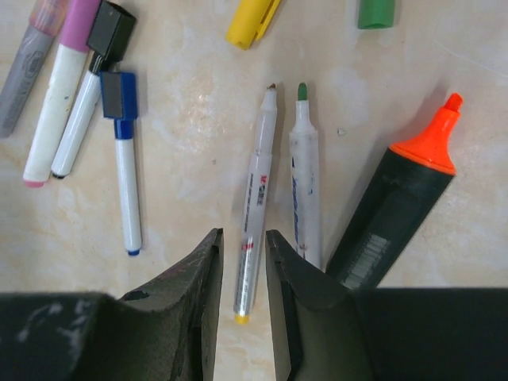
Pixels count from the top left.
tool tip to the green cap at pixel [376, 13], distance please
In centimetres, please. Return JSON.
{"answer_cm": 10.5}
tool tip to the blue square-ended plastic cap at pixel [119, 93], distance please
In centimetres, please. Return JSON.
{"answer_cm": 9.1}
